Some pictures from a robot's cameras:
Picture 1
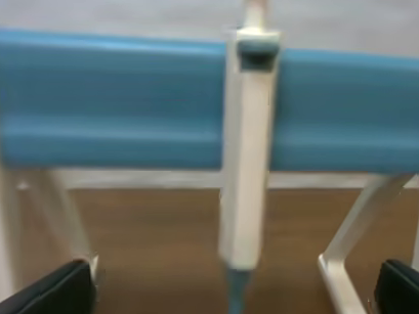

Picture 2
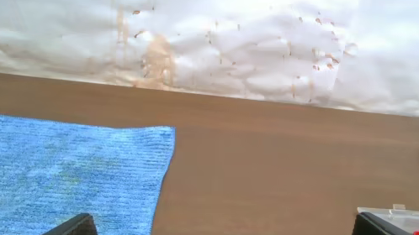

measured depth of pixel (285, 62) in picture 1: 0.181 m
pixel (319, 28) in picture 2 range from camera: 0.557 m
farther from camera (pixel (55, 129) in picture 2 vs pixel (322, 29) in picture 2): pixel (322, 29) in picture 2
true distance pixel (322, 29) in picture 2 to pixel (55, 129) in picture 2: 0.530 m
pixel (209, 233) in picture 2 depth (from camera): 0.293 m
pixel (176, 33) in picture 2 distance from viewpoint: 0.573 m
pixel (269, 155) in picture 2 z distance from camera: 0.433 m
